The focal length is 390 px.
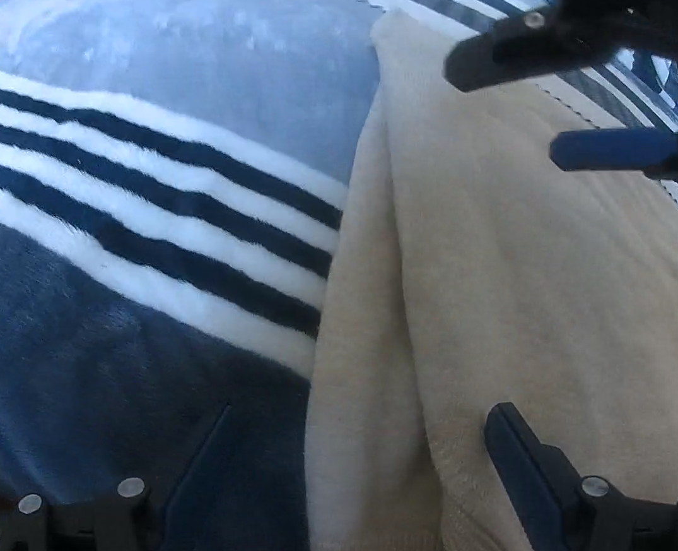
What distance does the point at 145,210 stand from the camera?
0.145 m

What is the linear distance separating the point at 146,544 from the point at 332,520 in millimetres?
63

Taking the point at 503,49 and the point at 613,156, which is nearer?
the point at 503,49

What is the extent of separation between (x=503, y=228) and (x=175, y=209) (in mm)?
141

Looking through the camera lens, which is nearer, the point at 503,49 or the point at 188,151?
the point at 503,49

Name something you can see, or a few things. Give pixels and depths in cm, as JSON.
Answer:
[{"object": "cream knitted garment", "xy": [545, 284], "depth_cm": 15.5}]

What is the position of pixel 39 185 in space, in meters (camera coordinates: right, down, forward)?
(-0.138, -0.044, 0.136)

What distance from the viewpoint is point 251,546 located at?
0.328 ft

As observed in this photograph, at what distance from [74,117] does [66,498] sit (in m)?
0.178

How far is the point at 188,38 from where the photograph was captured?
208 millimetres

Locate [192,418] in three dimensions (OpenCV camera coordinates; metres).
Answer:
(-0.048, 0.045, 0.114)

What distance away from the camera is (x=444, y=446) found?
4.36 inches

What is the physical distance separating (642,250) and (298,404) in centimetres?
23.1

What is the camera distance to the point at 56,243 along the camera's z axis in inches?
5.00

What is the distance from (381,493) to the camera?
0.355ft

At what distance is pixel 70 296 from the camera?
120 mm

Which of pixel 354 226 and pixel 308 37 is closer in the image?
pixel 354 226

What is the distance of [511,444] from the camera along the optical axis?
0.298 ft
